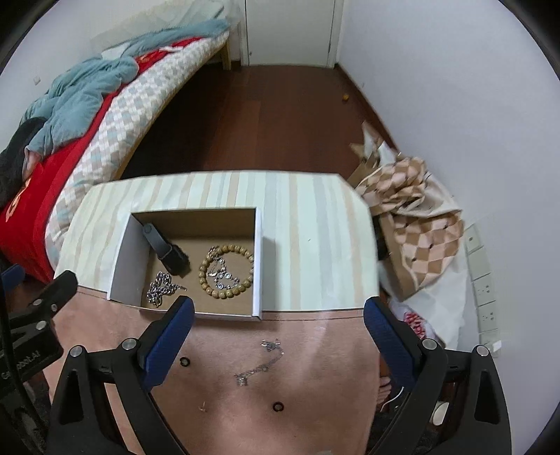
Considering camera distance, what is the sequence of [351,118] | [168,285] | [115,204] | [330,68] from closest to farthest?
[168,285] → [115,204] → [351,118] → [330,68]

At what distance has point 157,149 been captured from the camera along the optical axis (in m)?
1.001

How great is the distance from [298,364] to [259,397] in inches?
2.54

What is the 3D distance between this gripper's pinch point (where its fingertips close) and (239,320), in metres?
0.135

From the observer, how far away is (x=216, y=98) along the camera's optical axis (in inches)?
49.36

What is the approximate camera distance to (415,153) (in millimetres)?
795

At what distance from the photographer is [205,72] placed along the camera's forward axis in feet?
5.047

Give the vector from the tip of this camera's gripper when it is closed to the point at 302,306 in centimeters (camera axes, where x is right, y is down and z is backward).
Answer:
(2.8, 4.8, -12.7)

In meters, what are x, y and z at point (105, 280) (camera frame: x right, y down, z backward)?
(-0.276, 0.068, -0.258)

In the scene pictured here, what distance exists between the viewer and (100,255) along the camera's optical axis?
276 mm

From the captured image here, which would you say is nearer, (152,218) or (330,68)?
(152,218)

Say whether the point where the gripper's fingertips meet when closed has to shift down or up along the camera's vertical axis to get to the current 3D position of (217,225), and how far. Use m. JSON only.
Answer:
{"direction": "up", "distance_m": 0.052}

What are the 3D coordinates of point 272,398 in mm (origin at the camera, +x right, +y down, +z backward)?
(-8, 190, -205)

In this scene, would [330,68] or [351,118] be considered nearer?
[351,118]

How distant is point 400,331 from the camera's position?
2.86 inches

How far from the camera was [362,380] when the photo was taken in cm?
21.3

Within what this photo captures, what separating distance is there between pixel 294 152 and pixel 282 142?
94 millimetres

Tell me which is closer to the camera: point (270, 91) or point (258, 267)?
point (258, 267)

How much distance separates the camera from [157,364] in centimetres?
6.2

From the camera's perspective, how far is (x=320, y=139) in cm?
105.2

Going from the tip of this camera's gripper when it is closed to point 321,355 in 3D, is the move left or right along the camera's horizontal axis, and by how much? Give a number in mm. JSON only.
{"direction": "right", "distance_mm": 50}

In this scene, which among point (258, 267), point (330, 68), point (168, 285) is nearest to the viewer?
point (258, 267)

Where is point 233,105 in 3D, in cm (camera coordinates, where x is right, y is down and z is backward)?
(-29.5, -87.4, -120.6)

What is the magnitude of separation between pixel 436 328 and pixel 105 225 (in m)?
0.817

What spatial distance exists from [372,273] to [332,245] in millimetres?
68

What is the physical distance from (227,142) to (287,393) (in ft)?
3.590

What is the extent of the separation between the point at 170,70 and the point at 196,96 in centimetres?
74.5
